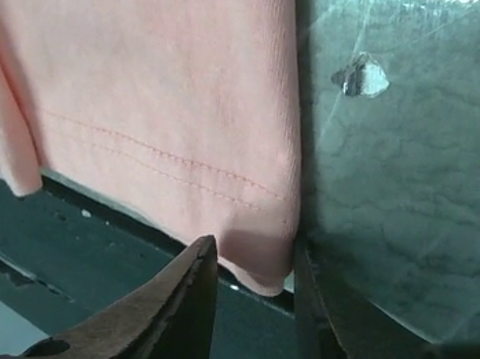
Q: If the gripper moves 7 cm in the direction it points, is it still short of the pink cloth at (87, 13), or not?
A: No
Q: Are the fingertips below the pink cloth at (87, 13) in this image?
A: Yes
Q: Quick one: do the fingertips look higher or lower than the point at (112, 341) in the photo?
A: Higher
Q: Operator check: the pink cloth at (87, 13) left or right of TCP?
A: left
